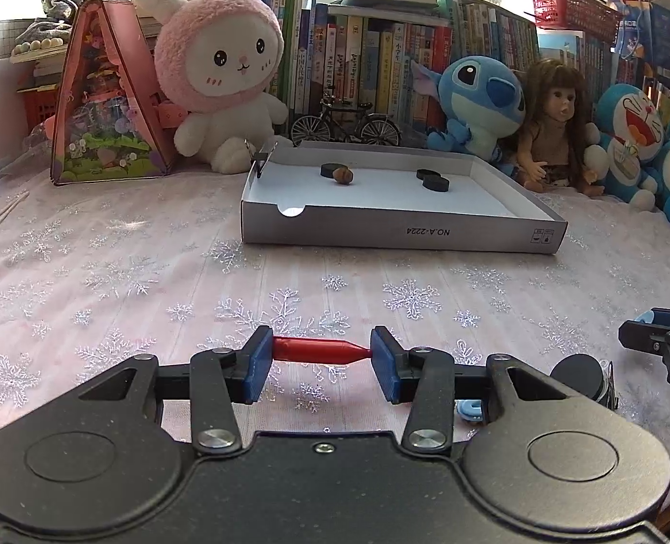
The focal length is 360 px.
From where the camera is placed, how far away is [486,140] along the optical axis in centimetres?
47.1

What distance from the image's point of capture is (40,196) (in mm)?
326

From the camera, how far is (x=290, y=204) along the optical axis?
0.343 metres

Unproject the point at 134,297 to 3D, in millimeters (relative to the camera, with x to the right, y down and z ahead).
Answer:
(-130, 19, 208)

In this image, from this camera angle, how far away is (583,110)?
0.467 metres

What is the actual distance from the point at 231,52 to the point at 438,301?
332mm

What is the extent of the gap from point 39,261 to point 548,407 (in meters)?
0.334

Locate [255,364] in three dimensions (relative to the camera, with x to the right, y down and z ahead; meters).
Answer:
(-0.024, 0.029, 0.108)

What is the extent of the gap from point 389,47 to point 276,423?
1.932ft

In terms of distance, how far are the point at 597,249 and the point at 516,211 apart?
11.1 cm

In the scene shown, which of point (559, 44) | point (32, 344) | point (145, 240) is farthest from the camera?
point (559, 44)

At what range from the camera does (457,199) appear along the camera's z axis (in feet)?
1.324

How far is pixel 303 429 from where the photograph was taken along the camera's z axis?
0.151 metres

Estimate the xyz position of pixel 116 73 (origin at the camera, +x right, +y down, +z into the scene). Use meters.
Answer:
(-0.267, -0.238, 0.328)

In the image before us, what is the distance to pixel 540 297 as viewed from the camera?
251 millimetres

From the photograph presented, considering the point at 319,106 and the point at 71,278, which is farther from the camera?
the point at 319,106

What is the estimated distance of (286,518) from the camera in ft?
0.143

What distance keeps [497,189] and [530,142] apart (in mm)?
165

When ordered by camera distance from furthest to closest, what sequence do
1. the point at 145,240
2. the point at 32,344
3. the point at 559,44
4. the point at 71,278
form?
the point at 559,44 > the point at 145,240 > the point at 71,278 > the point at 32,344

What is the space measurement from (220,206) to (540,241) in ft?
1.019

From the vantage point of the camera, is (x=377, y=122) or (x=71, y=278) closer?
(x=71, y=278)

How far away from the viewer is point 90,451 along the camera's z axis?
4.9cm

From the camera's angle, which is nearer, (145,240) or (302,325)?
(302,325)
